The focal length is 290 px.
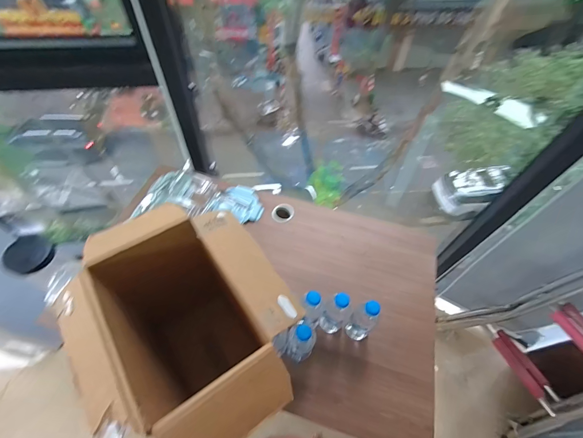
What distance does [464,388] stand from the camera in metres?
1.320

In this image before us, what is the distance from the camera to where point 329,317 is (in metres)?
0.692

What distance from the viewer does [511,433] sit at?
1148mm

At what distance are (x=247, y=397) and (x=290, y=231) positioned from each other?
57.9 cm

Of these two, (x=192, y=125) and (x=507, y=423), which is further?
(x=507, y=423)

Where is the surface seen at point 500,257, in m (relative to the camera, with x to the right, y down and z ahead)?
(0.806, 0.150, 1.117)

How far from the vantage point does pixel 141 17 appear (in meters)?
0.685

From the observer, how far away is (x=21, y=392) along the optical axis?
1192mm

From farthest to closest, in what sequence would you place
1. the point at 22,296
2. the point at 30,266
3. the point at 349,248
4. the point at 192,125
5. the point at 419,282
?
the point at 22,296
the point at 192,125
the point at 349,248
the point at 419,282
the point at 30,266

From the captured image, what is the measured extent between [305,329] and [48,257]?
1.726ft

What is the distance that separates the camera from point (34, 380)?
1.213 meters

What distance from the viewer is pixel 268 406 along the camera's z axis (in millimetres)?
364

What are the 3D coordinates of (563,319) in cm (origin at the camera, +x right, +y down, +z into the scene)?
(83.8, 31.0, 89.1)

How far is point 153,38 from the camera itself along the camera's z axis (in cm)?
73.1

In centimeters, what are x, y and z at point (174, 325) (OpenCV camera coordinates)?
(-26.2, 23.8, 64.7)

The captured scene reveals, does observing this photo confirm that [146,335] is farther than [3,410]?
No

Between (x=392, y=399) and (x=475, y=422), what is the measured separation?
93.2 cm

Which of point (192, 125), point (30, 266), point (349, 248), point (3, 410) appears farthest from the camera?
point (3, 410)

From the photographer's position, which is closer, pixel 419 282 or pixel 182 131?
pixel 419 282

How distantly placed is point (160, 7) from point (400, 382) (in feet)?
3.595

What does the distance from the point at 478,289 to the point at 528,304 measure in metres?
0.261

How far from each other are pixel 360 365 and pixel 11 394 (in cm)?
142.7

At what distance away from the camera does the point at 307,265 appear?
832mm
